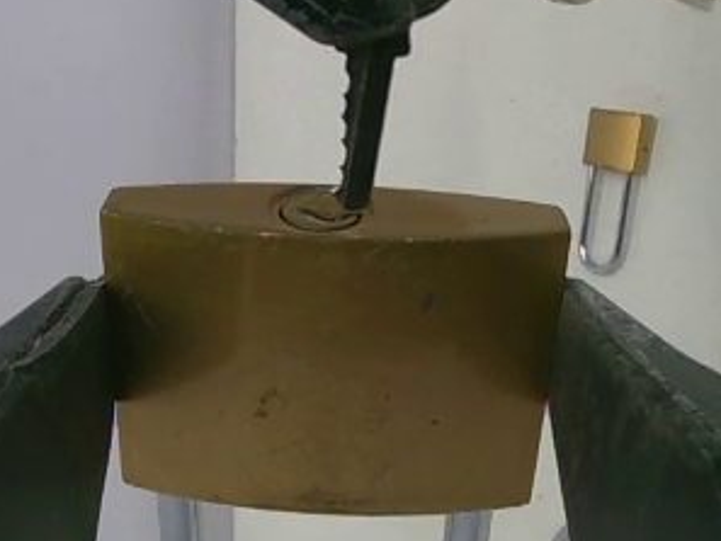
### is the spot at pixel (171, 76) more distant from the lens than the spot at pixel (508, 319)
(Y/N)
Y

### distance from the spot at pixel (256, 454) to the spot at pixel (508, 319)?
4.1 cm

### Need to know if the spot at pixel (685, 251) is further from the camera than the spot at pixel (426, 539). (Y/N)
N

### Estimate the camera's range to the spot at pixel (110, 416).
13.5 cm

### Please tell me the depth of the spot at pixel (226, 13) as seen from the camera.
76.7 cm

